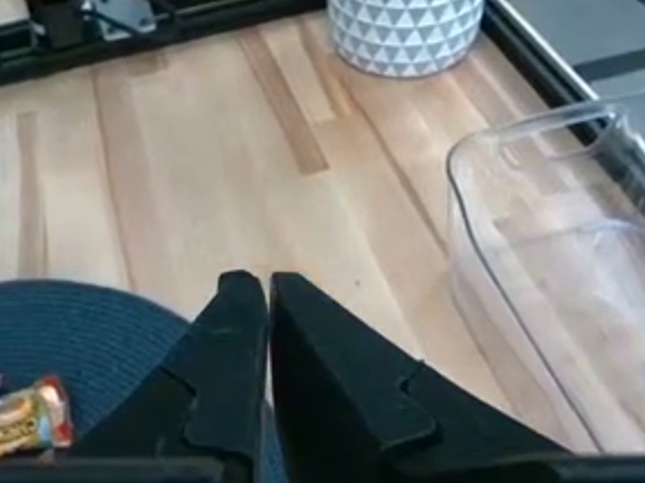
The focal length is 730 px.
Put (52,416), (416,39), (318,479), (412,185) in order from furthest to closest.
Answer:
(416,39)
(412,185)
(52,416)
(318,479)

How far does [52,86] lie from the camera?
0.638 m

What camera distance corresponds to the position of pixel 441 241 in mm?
523

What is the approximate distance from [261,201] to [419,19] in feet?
0.633

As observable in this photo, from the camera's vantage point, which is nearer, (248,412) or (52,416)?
(248,412)

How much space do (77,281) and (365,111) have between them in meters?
0.269

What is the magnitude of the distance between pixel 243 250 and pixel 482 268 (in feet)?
0.526

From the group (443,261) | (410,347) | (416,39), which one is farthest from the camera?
(416,39)

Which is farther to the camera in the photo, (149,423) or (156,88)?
(156,88)

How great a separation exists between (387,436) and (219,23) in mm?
657

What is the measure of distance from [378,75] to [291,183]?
0.475ft

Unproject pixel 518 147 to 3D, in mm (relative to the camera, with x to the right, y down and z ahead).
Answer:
(146, -73, 580)

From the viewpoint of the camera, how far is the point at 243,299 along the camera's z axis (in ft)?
0.310

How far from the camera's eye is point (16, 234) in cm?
52.7

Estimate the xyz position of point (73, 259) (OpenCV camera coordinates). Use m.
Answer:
(-0.180, 0.013, 0.512)

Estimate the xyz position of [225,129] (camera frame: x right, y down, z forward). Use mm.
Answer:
(-80, -93, 597)

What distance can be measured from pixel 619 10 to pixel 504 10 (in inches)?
65.28

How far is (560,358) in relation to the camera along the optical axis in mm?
467

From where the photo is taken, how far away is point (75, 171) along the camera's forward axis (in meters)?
0.568

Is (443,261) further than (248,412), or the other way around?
(443,261)

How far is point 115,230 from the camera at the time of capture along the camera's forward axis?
20.88 inches

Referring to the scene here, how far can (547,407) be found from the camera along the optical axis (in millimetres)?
448

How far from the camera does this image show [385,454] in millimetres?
63
